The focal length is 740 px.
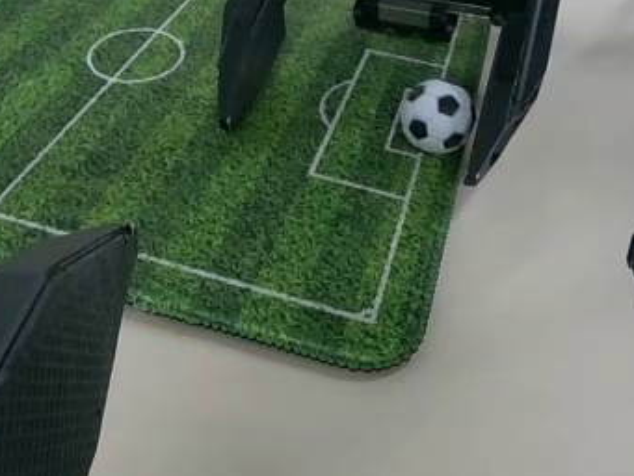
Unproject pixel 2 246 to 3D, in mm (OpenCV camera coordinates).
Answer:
(-78, 2, 183)

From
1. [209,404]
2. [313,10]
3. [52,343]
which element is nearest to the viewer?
[52,343]

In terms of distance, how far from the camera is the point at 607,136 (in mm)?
240

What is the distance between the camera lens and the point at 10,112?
22.2 cm

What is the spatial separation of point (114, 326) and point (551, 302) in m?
0.124

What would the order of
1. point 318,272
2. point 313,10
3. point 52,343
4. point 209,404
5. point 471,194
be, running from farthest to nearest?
point 313,10, point 471,194, point 318,272, point 209,404, point 52,343

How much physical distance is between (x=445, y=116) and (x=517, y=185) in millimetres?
30

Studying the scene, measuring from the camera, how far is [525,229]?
204 millimetres

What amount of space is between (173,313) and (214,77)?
0.334 ft

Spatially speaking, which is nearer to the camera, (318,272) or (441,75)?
(318,272)

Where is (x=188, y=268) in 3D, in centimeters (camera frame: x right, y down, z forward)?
(-3.1, 0.7, 18.1)

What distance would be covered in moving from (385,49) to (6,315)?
21.7 cm

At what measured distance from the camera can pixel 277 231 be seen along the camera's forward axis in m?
0.194

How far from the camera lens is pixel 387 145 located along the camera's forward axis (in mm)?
224

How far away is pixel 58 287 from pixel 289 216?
0.406 ft

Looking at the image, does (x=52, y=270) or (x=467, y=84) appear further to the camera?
(x=467, y=84)

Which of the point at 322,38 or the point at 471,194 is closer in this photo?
the point at 471,194

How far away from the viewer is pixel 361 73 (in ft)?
0.830

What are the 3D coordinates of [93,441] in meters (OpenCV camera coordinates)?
(-0.026, 0.024, 0.088)

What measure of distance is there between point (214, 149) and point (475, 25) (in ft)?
0.420

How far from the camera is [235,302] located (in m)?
0.175

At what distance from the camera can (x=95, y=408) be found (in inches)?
3.47

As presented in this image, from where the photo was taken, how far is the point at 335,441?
15.3cm
